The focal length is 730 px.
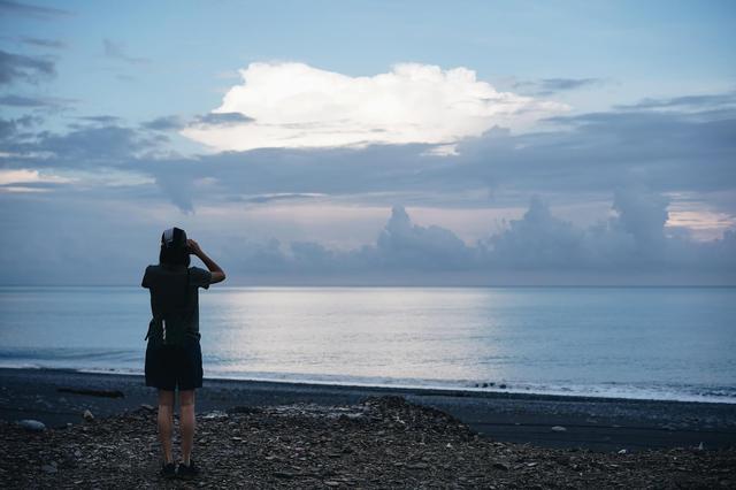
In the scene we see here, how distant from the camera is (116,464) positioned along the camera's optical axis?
998 centimetres

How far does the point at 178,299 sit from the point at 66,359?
43.0 m

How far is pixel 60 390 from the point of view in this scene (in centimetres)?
2498

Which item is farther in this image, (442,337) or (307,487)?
(442,337)

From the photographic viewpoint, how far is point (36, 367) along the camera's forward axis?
39031 millimetres

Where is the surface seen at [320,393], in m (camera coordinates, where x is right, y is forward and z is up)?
(-1.80, 27.50, -5.62)

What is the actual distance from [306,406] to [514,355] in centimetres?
3761

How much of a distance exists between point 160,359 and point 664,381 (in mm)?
32982

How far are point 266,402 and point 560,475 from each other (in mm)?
15485

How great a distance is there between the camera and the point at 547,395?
93.0 feet

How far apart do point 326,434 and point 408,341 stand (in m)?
53.2

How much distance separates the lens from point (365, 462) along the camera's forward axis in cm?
1062

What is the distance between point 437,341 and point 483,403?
40289mm

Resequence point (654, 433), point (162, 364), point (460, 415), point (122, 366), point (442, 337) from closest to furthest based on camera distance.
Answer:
1. point (162, 364)
2. point (654, 433)
3. point (460, 415)
4. point (122, 366)
5. point (442, 337)

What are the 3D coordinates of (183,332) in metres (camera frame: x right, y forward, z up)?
(-2.18, 8.59, -1.04)

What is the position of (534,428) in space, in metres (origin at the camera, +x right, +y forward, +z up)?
(4.09, 17.92, -4.51)

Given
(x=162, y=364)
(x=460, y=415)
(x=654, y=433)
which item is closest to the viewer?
(x=162, y=364)

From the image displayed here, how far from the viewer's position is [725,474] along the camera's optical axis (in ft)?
33.1

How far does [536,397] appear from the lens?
27.4 m

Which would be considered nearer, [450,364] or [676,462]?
[676,462]

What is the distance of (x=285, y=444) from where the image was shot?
11.4m

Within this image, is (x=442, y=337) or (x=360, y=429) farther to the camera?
(x=442, y=337)

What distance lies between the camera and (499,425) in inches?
736
